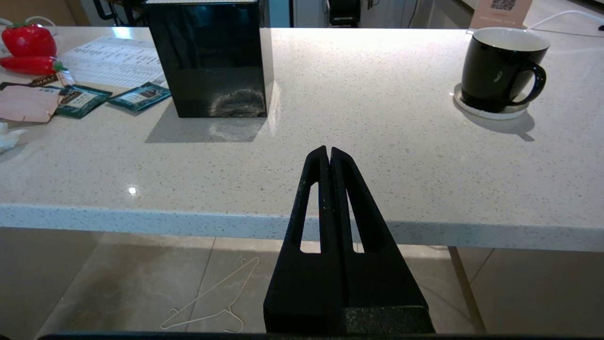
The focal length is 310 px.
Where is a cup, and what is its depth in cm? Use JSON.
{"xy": [506, 50], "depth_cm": 38.5}
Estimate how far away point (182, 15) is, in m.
0.361
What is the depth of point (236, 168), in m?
0.376
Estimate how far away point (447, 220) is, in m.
0.309
